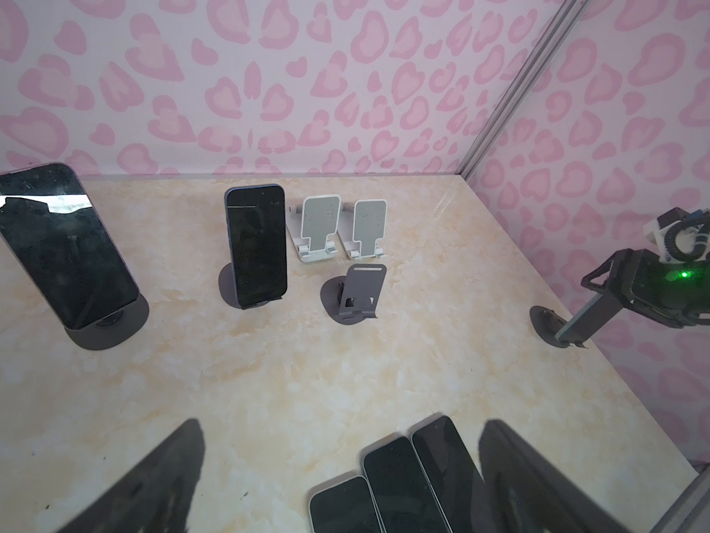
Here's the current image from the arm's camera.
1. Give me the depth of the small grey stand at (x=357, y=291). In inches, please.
16.7 inches
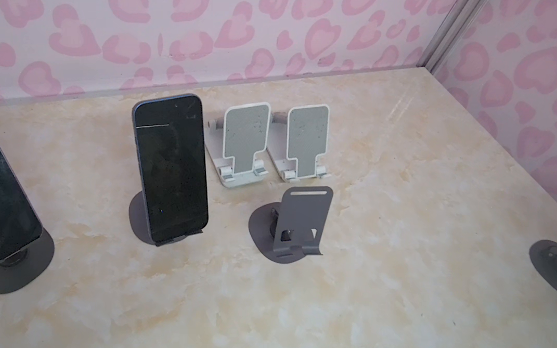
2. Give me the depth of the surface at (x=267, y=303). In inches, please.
15.7 inches
